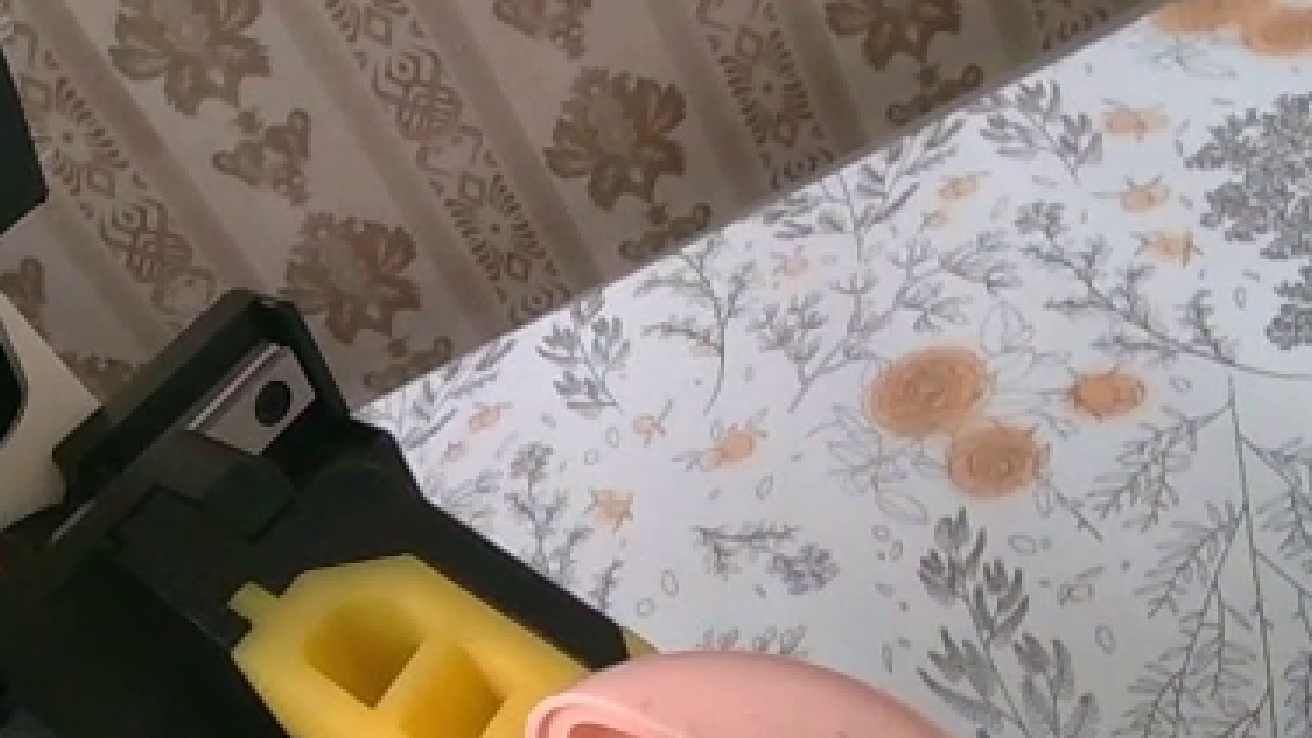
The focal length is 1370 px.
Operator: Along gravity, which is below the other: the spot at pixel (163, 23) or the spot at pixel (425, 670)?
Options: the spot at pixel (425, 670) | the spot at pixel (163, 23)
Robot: the spot at pixel (163, 23)
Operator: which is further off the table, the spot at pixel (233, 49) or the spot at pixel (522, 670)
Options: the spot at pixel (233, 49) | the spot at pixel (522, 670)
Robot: the spot at pixel (522, 670)
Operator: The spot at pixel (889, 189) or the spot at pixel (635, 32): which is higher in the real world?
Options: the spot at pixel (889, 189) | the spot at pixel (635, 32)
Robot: the spot at pixel (635, 32)
